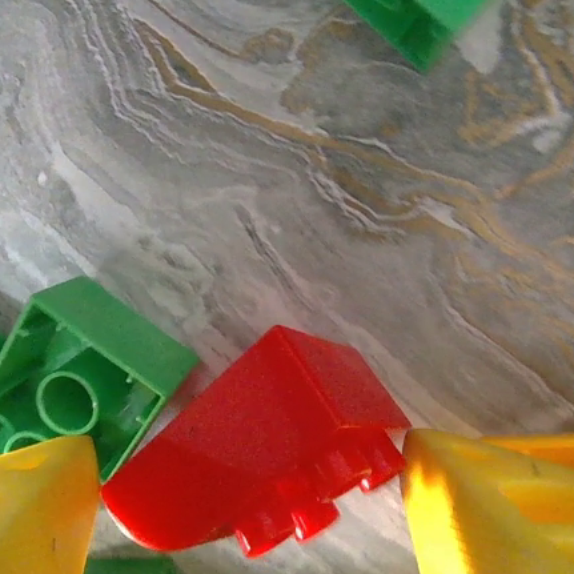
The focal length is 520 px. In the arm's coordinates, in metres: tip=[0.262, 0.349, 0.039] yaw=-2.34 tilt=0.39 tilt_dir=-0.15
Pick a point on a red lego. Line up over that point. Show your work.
Red lego: pixel (263, 454)
Spot straight below the gripper: (250, 458)
Offset right in the picture ≈ 0.004 m
Offset up in the picture ≈ 0.005 m
Picture right, in the arm's axes = (cos(yaw), sin(yaw)) = (cos(-2.34), sin(-2.34)) = (-0.696, -0.718)
Picture up, in the arm's axes = (-sin(yaw), cos(yaw)) = (0.718, -0.696)
Move = offset right × picture right + offset up × picture up = 0.004 × (-0.696, -0.718) + 0.005 × (0.718, -0.696) = (0.001, -0.006) m
Target = tip + move = (0.262, 0.349) + (0.001, -0.006) = (0.263, 0.343) m
Length of the move = √(0.001² + (-0.006)²) = 0.006 m
Lined up before the move (within 0.02 m)? 0.006 < 0.02, so yes
